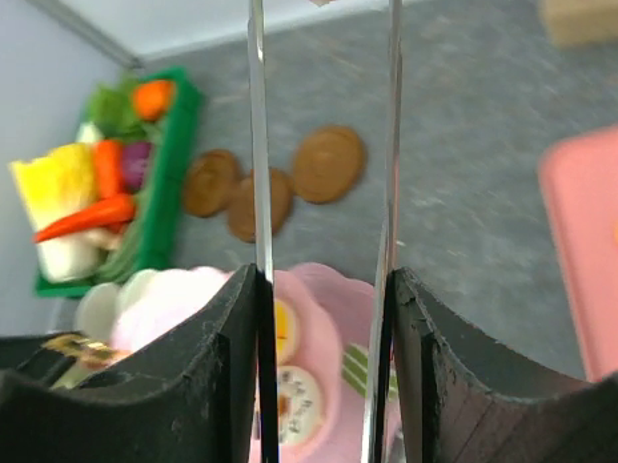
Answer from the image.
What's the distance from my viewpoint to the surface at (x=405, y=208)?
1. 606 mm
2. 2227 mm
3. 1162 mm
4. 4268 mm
1
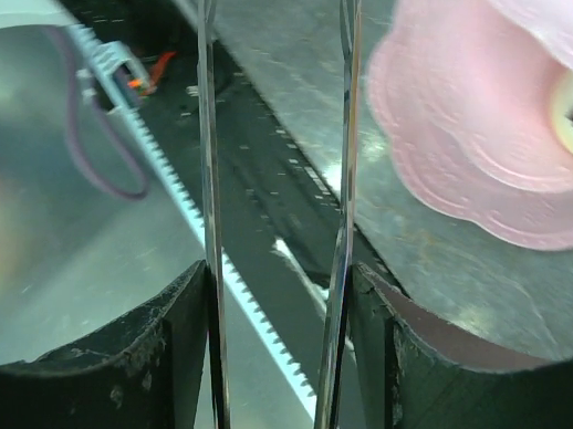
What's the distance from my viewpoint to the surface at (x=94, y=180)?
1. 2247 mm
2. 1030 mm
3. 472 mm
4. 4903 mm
3
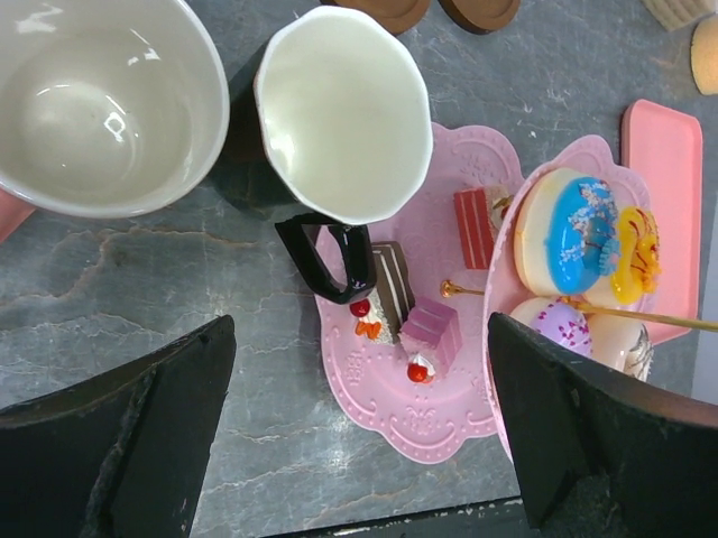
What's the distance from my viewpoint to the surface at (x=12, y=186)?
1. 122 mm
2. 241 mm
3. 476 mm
1
